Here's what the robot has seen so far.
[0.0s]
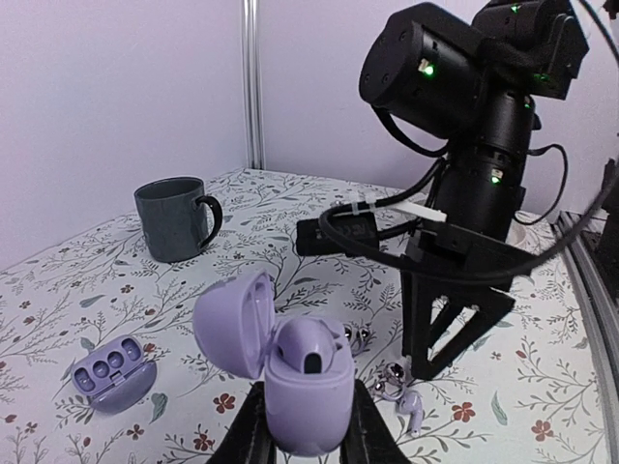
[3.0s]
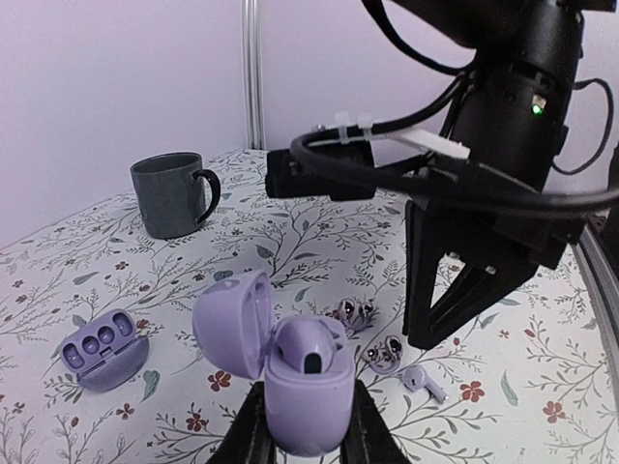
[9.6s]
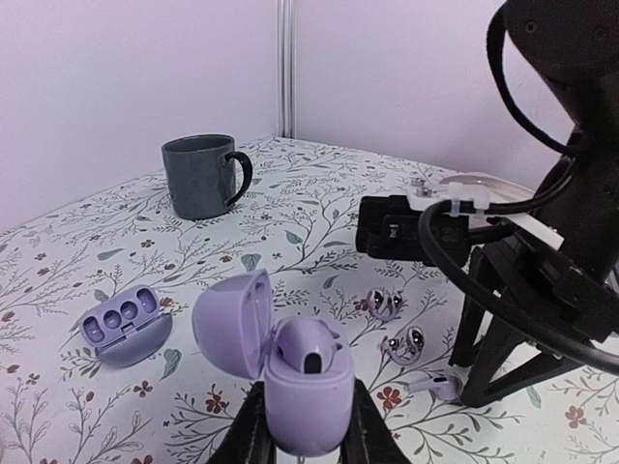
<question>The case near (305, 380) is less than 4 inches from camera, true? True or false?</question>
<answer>true</answer>
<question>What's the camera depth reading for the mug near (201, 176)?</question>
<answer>13.9 inches</answer>
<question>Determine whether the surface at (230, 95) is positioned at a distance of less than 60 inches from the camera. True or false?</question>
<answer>true</answer>
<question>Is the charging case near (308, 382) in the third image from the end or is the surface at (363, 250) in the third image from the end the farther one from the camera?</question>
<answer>the surface at (363, 250) in the third image from the end</answer>
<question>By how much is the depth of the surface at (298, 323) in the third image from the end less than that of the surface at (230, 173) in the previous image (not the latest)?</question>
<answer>21.3 inches</answer>
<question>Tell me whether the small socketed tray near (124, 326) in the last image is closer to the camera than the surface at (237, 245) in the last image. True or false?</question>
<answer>true</answer>
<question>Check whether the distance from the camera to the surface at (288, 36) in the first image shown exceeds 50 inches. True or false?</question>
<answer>false</answer>
